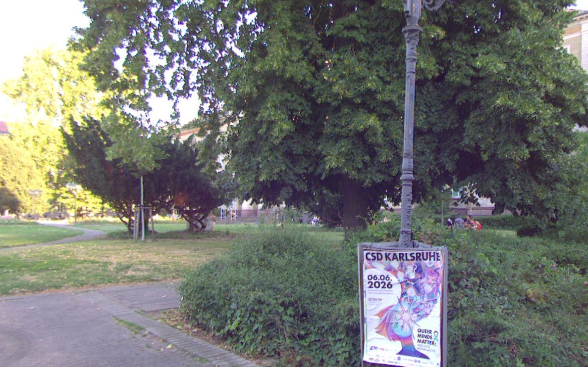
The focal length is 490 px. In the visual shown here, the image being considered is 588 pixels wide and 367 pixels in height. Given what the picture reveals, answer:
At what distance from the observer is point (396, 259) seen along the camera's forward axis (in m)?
3.64

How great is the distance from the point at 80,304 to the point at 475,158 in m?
10.2

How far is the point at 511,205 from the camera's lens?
10.9 metres

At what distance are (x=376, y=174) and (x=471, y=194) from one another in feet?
8.54

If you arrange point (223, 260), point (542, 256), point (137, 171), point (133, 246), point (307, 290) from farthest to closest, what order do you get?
point (137, 171), point (133, 246), point (542, 256), point (223, 260), point (307, 290)

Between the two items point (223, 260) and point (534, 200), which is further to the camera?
point (534, 200)

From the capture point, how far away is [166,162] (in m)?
21.9

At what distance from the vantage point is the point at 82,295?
8203 mm

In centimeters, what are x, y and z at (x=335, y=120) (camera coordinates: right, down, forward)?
(95, -137, 1131)

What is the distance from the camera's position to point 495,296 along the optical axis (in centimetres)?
546

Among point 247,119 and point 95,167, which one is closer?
point 247,119

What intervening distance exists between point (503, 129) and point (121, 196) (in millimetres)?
16775

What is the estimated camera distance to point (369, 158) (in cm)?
1114

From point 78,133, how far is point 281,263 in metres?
18.9

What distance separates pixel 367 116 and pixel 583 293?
552 centimetres

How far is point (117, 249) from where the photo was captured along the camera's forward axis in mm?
14600

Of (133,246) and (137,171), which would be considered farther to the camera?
(137,171)

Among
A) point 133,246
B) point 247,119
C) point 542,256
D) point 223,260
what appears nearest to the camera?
point 223,260

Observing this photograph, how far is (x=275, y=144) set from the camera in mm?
11660

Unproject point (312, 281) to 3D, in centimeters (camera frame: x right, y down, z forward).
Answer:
(21, 104, 536)

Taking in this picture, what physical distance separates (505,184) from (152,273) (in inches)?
311

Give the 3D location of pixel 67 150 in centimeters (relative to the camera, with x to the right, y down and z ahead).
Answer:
(-958, -134, 2154)

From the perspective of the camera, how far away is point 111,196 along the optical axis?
21.0 metres
